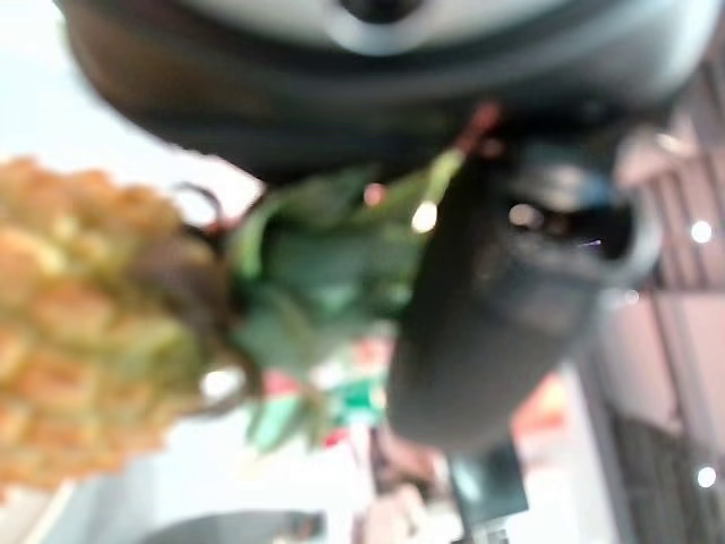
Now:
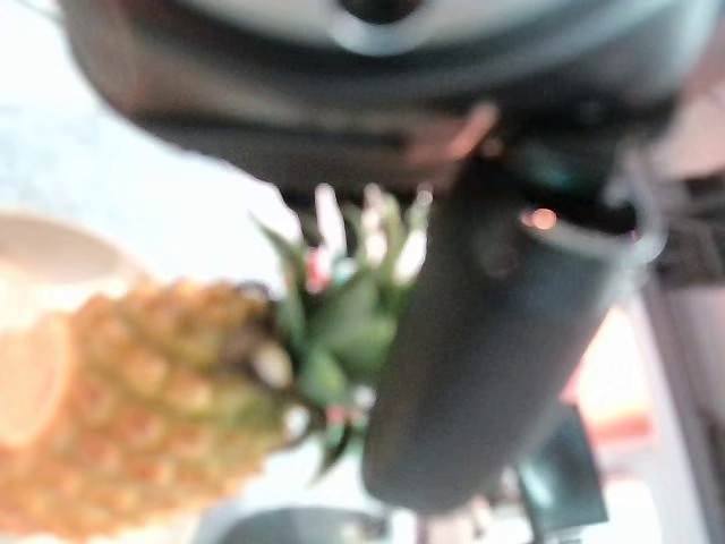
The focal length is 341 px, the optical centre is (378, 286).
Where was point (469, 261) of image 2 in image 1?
on the gripper
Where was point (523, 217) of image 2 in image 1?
moved
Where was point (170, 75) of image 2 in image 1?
on the gripper
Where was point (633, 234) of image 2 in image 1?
on the gripper
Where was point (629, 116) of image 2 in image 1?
on the gripper
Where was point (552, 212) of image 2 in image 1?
moved
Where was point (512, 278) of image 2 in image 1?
on the gripper
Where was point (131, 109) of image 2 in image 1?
on the gripper
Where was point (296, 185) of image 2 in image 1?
on the gripper
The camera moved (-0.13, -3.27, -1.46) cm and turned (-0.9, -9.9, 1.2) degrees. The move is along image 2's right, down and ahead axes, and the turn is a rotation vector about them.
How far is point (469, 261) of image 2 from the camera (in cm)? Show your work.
Same point in image 1: it moves with the camera, so can't triangulate
Depth by eye ≈ 5.4 cm
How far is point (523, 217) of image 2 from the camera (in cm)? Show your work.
Same point in image 1: it moved, so can't triangulate
Depth by eye ≈ 4.8 cm
